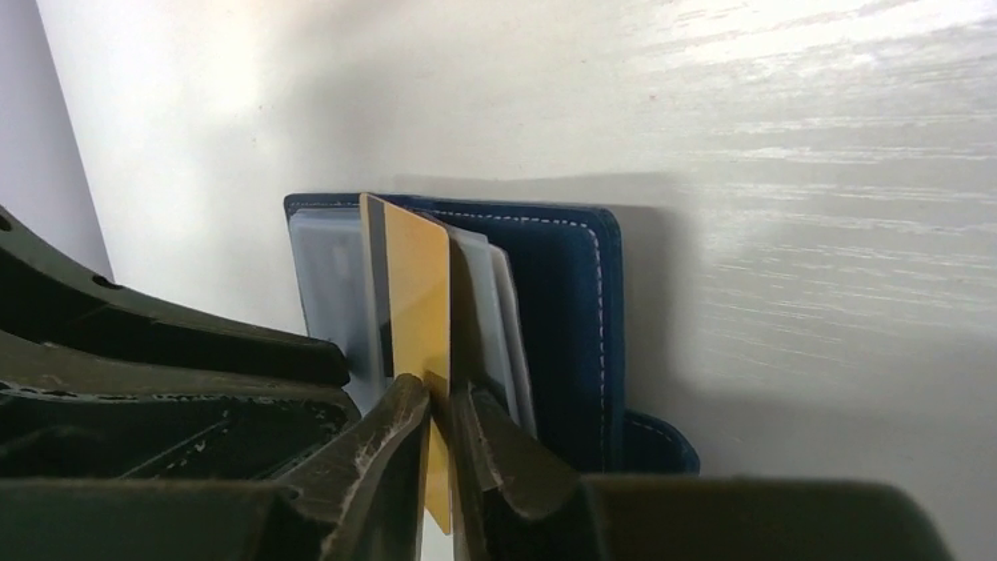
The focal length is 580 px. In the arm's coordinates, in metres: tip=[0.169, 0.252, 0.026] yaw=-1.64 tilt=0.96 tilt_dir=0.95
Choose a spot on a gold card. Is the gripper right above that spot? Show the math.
Gold card: pixel (416, 236)
Spot straight below the gripper: (497, 362)
Gap right in the image ≈ -0.012 m
Gap up in the image ≈ 0.037 m
Image right, in the arm's axes = (cos(yaw), sin(yaw)) = (cos(-1.64), sin(-1.64)) = (-0.069, -0.998)
Image up, in the arm's axes = (-sin(yaw), cos(yaw)) = (0.998, -0.069)
Move = gap right · image right + gap up · image up = -0.012 · (-0.069, -0.998) + 0.037 · (0.998, -0.069) = (0.038, 0.009) m
New position = tip + move = (0.169, 0.252) + (0.038, 0.009) = (0.207, 0.261) m
Length of the move = √(0.038² + 0.009²) = 0.039 m
Lined up (within 0.02 m)? 0.039 ≥ 0.02, so no
